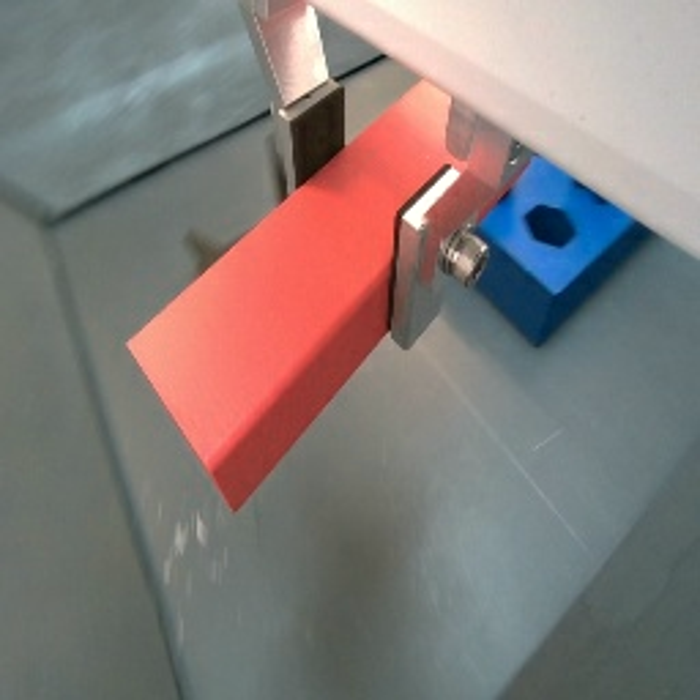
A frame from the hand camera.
Query: If I drew a straight line from the spot at pixel <61, 184> to the spot at pixel <198, 310>, how long would it be? (Unit: centimeters)
Result: I get 47.2 centimeters.
Query: Tell me how far into the scene the spot at pixel <61, 184> sits, measured from the camera. (Unit: centimeters)
Result: 48.0 centimeters.
Query: Looking at this photo, what's the depth of the spot at pixel <198, 310>? (Unit: centimeters)
Result: I'd estimate 12.2 centimeters.
Query: how far is the spot at pixel <608, 578> from the spot at pixel <277, 507> in real life
(Unit: centimeters)
Result: It's about 21.8 centimeters.
Query: camera to the spot at pixel <277, 507> distance pls
(Unit: centimeters)
Result: I'd estimate 30.9 centimeters.
Query: Depth-wise, the spot at pixel <53, 110> or the spot at pixel <556, 649>: which comes first?
Result: The spot at pixel <556, 649>, it seems.
Query: What's the depth to the spot at pixel <302, 540>? (Unit: centimeters)
Result: Maybe 29.7 centimeters.
Query: How far away does the spot at pixel <608, 578> sit from the point where this was shot? (Unit: centimeters)
Result: 26.1 centimeters.
